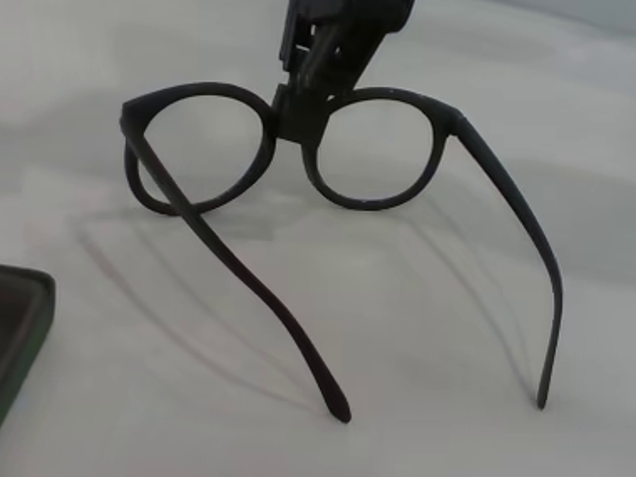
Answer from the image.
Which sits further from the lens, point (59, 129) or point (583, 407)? point (59, 129)
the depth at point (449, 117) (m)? 0.410
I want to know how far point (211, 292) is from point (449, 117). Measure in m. 0.122
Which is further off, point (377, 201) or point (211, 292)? point (377, 201)
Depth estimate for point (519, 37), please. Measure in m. 0.739
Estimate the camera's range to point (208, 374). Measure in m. 0.321
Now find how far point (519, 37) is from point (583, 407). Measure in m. 0.451
